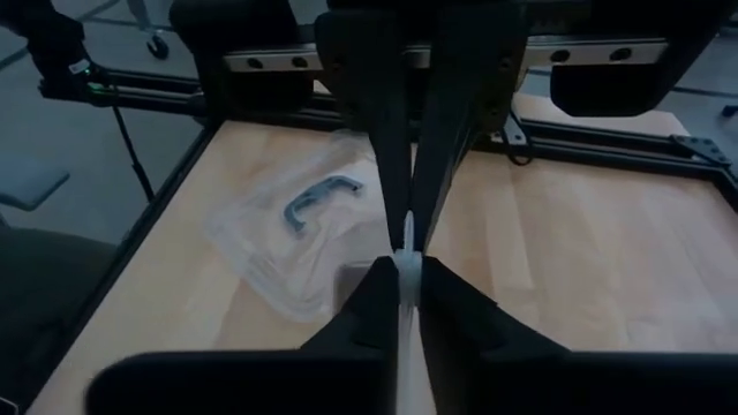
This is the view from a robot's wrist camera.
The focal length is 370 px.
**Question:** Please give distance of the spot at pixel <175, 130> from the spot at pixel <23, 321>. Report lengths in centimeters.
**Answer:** 32.9

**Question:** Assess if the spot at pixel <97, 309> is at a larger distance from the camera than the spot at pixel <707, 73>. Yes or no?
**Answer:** No

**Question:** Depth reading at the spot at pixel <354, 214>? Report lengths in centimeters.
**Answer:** 44.3

